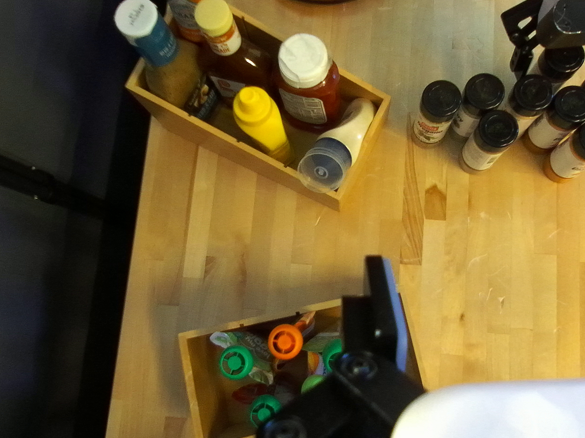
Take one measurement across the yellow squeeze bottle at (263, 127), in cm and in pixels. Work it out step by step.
True span ≈ 3.9 cm
Opposite edges: (252, 137), (279, 113)
Apparent span = √((279 − 252)² + (137 − 113)²) = 36 px
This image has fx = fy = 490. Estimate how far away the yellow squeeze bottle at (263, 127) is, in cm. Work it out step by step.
Distance = focal length × true span ÷ apparent span = 490 × 3.9 ÷ 36 = 53.1 cm
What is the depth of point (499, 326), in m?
0.614
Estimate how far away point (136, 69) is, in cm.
54.8
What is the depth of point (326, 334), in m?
0.530
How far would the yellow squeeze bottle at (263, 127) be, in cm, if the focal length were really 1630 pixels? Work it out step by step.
Distance = focal length × true span ÷ apparent span = 1630 × 3.9 ÷ 36 = 176.6 cm
